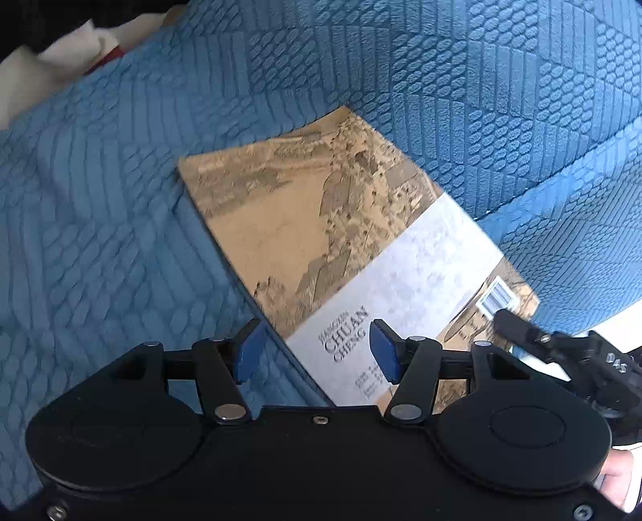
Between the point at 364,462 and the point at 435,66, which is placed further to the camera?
the point at 435,66

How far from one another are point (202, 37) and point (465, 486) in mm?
324

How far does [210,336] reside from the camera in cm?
15.8

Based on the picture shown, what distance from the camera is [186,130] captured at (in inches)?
7.70

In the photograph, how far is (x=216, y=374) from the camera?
0.077 m

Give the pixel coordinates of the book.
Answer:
(361,249)

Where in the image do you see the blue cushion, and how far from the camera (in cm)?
(120, 200), 15.0 cm

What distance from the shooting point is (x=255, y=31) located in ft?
0.688

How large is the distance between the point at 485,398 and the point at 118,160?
21.5 centimetres

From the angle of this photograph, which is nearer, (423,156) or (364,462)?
(364,462)

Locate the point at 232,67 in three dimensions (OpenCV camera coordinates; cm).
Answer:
(-7.9, -17.2, 23.0)

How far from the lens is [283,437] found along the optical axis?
0.053 meters

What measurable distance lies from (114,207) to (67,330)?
0.076m

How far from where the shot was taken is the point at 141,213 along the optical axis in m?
0.157

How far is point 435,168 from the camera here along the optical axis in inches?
10.99

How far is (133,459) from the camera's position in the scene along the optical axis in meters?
0.038

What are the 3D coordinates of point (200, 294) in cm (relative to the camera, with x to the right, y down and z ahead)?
(-6.9, 2.3, 16.5)

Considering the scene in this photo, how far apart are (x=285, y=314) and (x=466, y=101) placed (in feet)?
0.779

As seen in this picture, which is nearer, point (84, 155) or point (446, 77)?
point (84, 155)
